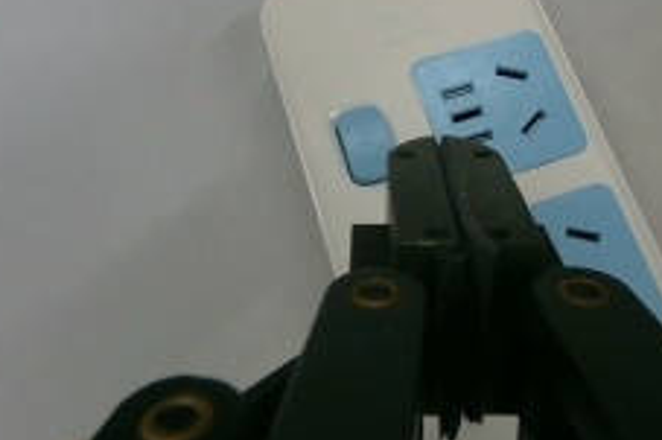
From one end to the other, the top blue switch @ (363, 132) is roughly 0.02 m.
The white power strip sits 0.16 m from the camera.
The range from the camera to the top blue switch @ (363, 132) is 0.15 m.
